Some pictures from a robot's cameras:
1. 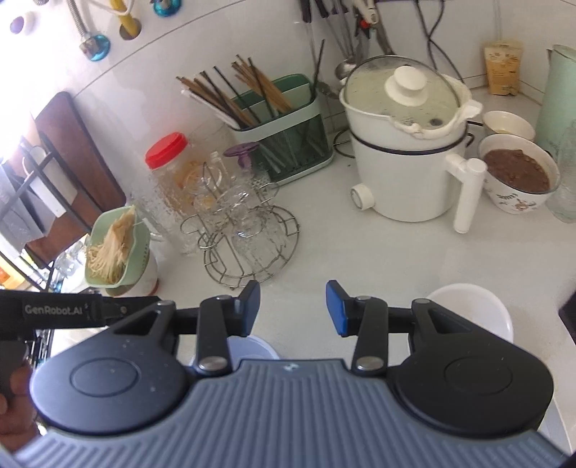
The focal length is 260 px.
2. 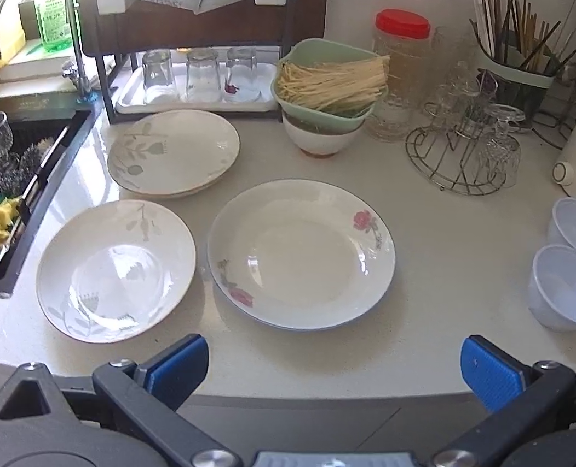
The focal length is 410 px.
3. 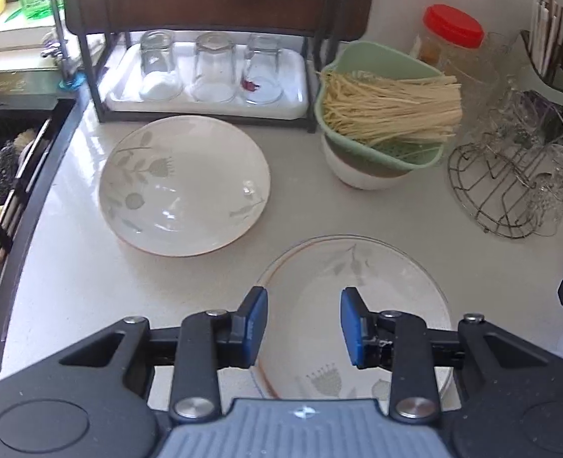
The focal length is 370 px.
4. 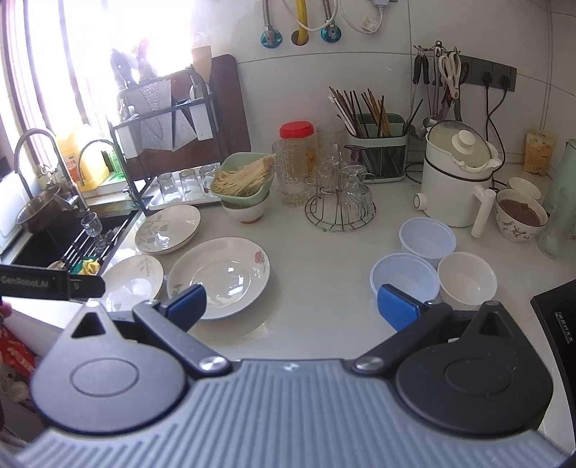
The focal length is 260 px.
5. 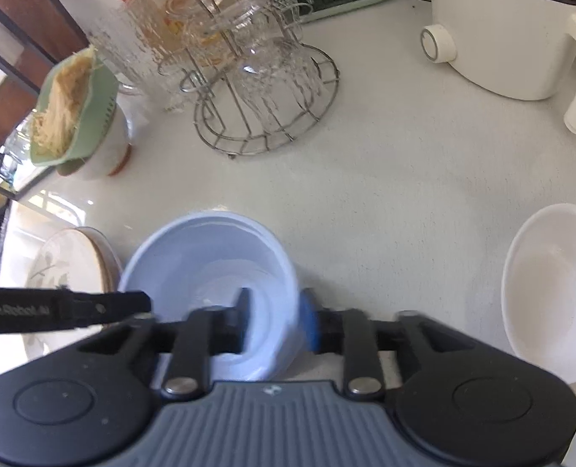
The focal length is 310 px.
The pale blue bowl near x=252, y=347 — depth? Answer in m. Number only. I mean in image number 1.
0.284
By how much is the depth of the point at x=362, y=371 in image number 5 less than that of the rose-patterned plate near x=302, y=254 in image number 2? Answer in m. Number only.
0.407
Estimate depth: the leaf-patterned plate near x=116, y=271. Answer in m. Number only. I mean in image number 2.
0.446
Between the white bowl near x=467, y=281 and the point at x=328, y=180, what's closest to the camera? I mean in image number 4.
white bowl near x=467, y=281
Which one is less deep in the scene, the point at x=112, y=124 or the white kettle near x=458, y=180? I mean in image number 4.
white kettle near x=458, y=180
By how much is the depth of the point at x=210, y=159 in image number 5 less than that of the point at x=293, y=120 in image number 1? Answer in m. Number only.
0.119
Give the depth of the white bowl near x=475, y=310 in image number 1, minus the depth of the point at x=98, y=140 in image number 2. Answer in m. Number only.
-0.365
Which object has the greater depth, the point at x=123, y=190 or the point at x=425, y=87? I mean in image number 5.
point at x=123, y=190
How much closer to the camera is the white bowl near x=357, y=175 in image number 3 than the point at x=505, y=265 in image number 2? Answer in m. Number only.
0.092
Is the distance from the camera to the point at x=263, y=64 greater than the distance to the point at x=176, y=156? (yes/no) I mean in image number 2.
yes
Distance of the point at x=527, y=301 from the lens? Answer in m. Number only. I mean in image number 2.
0.447
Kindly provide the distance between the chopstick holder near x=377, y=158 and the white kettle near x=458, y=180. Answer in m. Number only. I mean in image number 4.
0.255
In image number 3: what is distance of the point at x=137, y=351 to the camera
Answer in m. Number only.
0.083
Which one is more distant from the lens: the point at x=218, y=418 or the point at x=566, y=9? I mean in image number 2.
point at x=566, y=9
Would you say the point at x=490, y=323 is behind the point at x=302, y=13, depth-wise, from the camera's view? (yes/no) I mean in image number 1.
no
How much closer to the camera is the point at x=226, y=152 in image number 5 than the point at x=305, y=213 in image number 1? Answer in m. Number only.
0.146
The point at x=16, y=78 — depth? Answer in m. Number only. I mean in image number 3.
0.482
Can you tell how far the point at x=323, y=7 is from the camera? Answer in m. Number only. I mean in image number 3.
0.412
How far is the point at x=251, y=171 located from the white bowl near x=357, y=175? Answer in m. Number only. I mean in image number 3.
0.118
